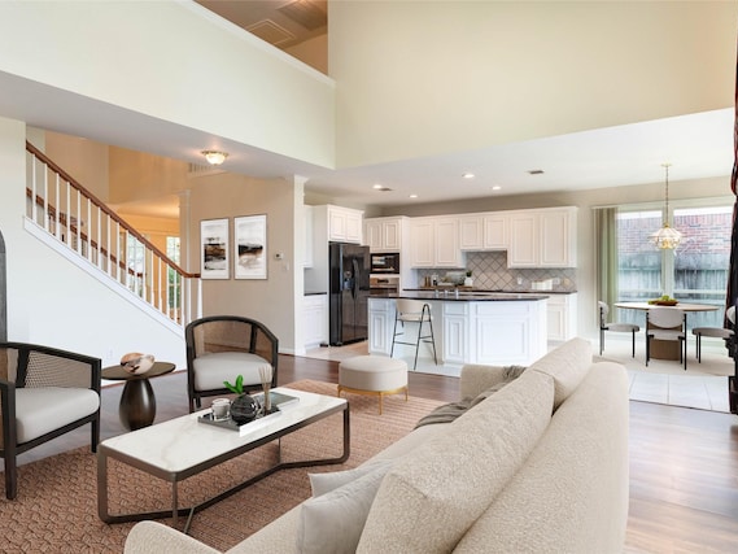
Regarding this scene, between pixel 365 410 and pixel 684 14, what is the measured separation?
172 inches

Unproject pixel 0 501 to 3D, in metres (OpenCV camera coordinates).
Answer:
(-1.92, 1.17, 2.34)

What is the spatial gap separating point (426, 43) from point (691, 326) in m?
5.90

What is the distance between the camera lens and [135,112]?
385cm

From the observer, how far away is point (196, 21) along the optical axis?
14.2ft

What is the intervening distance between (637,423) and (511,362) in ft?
6.80

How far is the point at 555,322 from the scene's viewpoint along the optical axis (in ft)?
24.5

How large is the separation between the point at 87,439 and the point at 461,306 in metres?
4.03

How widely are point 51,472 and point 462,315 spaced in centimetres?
426

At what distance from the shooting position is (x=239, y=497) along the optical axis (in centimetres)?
239

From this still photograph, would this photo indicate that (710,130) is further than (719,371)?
No

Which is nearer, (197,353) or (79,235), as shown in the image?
(197,353)

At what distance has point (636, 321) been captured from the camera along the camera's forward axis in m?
7.42

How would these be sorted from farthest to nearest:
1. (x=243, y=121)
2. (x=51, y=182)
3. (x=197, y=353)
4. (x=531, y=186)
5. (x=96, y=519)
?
(x=531, y=186) → (x=51, y=182) → (x=243, y=121) → (x=197, y=353) → (x=96, y=519)

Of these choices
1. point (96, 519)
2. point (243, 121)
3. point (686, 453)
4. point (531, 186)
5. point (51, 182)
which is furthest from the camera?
point (531, 186)

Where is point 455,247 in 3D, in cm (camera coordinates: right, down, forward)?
(166, -57, 859)

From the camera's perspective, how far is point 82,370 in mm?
2952

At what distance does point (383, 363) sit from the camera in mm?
3768

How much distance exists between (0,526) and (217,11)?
22.1 feet

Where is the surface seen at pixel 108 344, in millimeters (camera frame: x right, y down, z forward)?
(-2822, 730, 4855)

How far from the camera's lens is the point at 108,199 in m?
9.62

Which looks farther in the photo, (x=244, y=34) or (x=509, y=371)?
(x=244, y=34)

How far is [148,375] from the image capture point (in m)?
3.12
